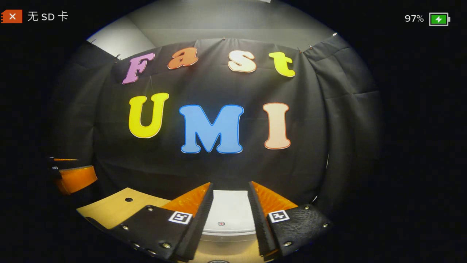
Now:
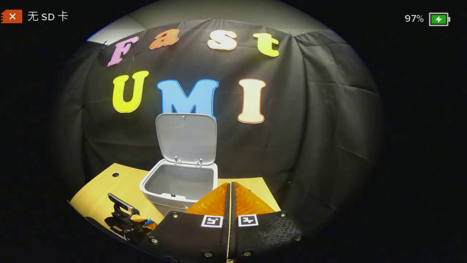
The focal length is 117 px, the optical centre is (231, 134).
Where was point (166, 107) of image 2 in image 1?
[189, 135]
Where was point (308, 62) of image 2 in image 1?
[321, 78]
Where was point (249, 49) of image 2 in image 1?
[267, 71]
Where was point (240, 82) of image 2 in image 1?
[264, 106]
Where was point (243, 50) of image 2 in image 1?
[263, 72]
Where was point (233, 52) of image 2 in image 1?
[254, 74]
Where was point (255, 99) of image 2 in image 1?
[280, 124]
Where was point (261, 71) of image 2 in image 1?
[282, 94]
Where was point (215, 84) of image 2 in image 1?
[241, 110]
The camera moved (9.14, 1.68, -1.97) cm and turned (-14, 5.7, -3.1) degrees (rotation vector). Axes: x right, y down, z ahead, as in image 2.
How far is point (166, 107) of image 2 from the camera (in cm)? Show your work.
In image 1: (189, 135)
Lens distortion: too large to triangulate
Depth ≈ 56.4 cm
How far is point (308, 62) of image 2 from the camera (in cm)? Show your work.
In image 1: (321, 78)
Lens distortion: too large to triangulate
Depth ≈ 57.0 cm
